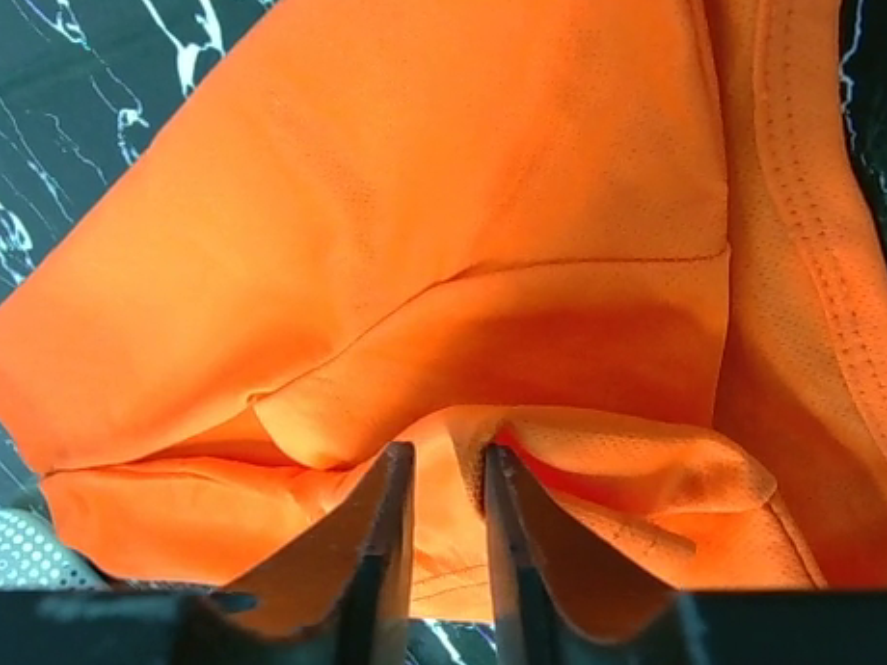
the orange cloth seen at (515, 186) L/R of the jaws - right
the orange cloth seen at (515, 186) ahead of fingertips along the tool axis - 0.061 meters
